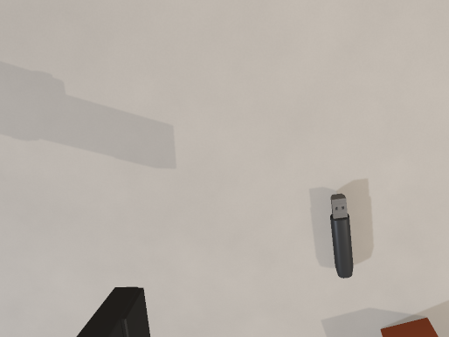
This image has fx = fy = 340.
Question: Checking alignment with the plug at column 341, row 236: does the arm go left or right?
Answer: right

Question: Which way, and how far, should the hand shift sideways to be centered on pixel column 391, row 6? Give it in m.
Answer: 0.048 metres right

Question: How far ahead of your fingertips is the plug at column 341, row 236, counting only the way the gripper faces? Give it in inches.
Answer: roughly 3.2 inches

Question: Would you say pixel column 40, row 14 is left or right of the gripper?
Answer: left

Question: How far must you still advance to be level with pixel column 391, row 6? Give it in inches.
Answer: roughly 3.5 inches

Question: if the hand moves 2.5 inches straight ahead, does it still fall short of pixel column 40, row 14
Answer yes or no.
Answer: yes

